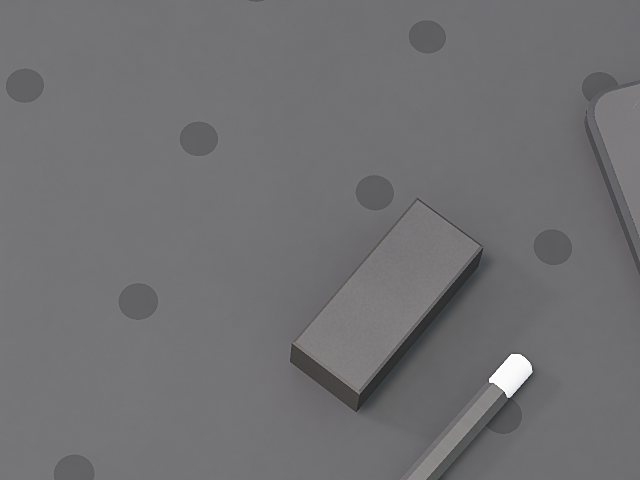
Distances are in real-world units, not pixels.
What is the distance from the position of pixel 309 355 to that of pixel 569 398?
0.077 meters

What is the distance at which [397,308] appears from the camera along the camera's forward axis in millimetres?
698

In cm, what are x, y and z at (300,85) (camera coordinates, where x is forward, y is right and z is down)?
(74.3, -0.6, -4.6)

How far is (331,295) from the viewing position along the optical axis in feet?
2.353

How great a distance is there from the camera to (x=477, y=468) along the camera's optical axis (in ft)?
2.292

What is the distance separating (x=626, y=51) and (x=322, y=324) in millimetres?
136

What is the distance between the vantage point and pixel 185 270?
2.356ft

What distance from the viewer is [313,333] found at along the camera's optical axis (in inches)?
27.34

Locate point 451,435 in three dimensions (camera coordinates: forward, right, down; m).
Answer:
(0.694, 0.037, 0.055)

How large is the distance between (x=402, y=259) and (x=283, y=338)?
4.1 cm

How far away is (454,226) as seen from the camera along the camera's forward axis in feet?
2.327

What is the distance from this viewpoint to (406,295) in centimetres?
70.0

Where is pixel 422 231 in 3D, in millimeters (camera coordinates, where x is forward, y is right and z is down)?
(708, 29, -2)

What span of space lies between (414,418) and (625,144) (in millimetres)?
105

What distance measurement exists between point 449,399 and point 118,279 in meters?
0.102

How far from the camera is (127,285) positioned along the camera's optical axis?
0.716 m

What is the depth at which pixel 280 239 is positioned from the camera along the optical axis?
723 millimetres

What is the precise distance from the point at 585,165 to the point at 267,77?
0.099m
